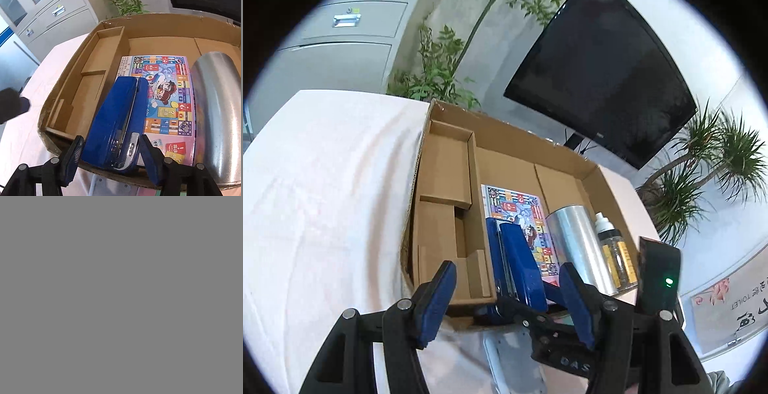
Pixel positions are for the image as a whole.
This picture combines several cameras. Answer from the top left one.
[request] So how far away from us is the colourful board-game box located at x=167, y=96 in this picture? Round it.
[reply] 15 cm
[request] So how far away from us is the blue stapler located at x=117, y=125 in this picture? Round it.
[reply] 12 cm
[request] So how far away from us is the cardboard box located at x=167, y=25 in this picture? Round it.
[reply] 25 cm
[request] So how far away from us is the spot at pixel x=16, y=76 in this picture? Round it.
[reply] 84 cm
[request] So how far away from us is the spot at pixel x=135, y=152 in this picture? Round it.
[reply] 11 cm
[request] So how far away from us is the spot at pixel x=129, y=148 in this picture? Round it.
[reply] 11 cm
